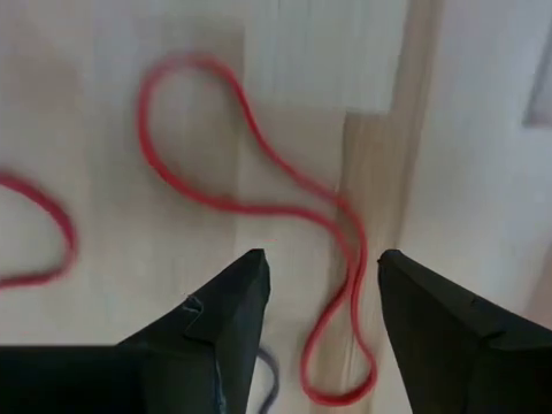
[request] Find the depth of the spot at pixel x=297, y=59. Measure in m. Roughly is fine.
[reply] Estimated at 0.10 metres.
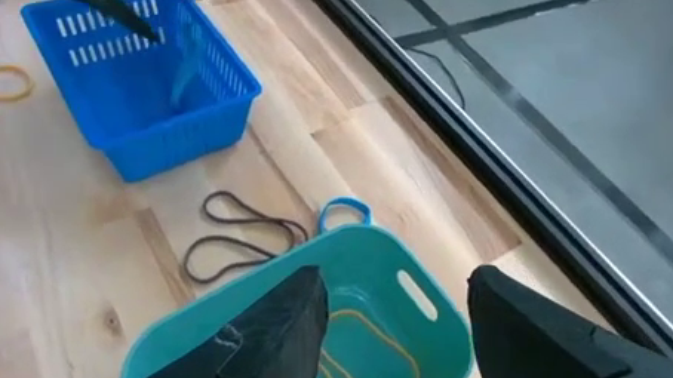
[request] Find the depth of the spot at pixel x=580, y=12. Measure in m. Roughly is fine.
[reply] Estimated at 2.16 metres.
